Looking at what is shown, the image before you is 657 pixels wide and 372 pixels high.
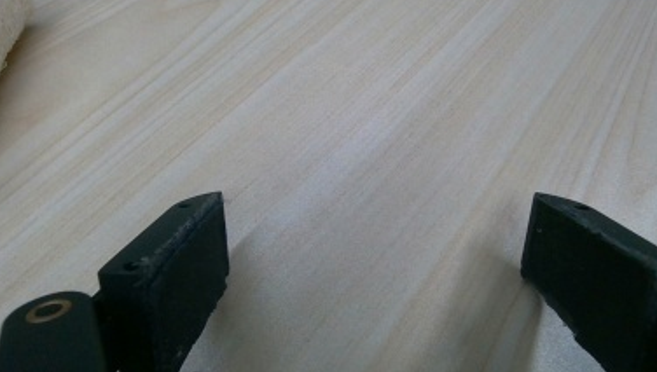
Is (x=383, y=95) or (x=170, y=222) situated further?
(x=383, y=95)

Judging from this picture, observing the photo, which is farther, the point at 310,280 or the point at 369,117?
the point at 369,117

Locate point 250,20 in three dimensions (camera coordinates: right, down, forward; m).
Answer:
(-0.031, -0.067, 0.154)

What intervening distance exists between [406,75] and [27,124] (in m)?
0.131

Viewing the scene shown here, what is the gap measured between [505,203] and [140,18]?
15.4cm

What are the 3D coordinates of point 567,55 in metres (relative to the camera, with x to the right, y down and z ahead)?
(0.091, -0.050, 0.141)

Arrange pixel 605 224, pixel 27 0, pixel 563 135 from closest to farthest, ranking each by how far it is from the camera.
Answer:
1. pixel 605 224
2. pixel 563 135
3. pixel 27 0

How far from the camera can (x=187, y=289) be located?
0.239 feet

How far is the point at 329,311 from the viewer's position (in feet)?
0.324

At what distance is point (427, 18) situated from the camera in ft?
0.499

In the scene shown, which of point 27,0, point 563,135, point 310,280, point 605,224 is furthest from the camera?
point 27,0

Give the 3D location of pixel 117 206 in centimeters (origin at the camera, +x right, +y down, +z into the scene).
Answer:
(-6.3, 0.6, 11.5)

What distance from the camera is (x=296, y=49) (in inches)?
5.70

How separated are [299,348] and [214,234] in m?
0.037

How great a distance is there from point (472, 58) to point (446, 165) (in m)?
0.050

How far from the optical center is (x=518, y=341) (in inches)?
3.70

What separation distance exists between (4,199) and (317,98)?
0.331ft

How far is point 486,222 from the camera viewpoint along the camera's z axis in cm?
10.9

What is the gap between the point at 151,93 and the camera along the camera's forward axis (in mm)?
136

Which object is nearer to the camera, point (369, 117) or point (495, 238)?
point (495, 238)

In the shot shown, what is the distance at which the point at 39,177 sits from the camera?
4.74 inches

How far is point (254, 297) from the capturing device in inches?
3.98

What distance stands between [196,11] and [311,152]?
8.5cm
